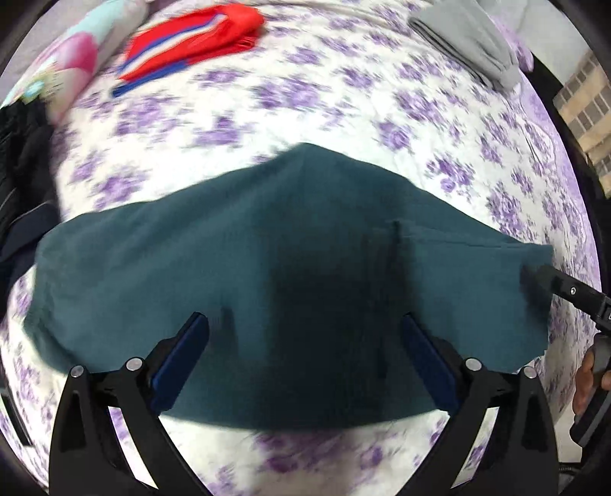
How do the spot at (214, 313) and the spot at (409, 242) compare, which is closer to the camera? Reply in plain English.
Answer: The spot at (214, 313) is closer.
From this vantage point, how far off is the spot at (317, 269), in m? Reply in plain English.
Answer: Depth: 0.143 m.
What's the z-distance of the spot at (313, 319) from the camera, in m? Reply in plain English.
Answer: About 0.135 m.
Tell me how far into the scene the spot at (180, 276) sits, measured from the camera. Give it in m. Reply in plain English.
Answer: Depth: 0.135 m.
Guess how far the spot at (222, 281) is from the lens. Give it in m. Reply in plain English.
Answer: That's 0.137 m.
